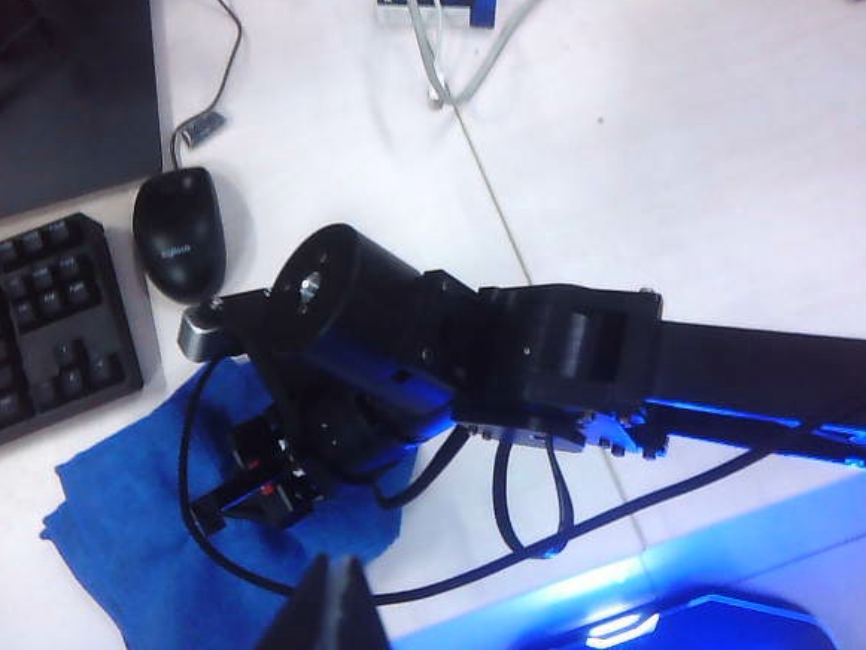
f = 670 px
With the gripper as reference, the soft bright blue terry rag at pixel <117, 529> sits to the left.
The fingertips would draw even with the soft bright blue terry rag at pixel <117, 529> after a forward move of nine inches.
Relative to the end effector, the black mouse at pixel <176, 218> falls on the left.
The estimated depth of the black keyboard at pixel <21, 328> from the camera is eighteen inches.
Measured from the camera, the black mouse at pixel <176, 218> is nineteen inches away.
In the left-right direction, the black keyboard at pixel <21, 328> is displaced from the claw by ten inches left.
